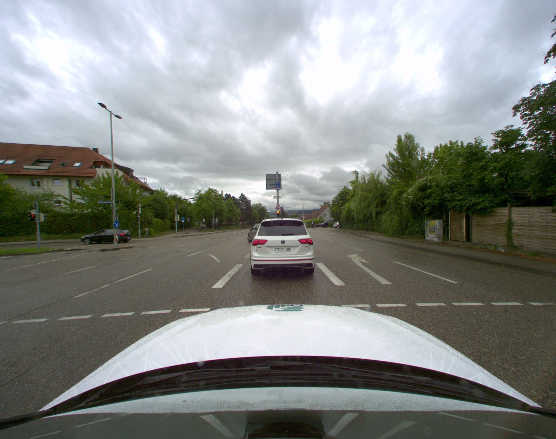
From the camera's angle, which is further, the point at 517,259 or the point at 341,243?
the point at 341,243

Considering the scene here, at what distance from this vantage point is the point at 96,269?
8.93 m

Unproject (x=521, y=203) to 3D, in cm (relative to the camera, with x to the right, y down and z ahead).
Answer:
(1228, -81, 1100)

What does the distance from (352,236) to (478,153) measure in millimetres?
12388

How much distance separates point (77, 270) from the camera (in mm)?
8926

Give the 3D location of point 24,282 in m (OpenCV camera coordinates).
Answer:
(-7.91, 1.96, 7.12)

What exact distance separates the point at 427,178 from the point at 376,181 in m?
13.1

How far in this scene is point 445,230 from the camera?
1330cm

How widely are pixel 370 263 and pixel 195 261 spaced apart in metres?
6.99

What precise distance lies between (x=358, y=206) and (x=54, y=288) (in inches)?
1010

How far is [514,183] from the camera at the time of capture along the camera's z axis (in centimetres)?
1133

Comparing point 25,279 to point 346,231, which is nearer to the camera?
point 25,279

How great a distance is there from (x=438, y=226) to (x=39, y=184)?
47.7 meters

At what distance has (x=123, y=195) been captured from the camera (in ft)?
93.0

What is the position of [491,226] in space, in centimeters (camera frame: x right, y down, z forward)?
(1017, 34, 1040)

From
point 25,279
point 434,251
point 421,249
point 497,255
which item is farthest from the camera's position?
point 421,249

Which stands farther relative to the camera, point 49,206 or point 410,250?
point 49,206

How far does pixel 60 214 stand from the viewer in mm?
27282

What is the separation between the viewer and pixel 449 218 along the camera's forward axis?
42.2 ft

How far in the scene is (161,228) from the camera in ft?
131

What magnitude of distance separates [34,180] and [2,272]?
3329 cm

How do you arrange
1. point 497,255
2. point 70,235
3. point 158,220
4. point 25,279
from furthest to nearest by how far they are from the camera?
point 158,220 > point 70,235 > point 497,255 > point 25,279

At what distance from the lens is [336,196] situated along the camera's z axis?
42.0m
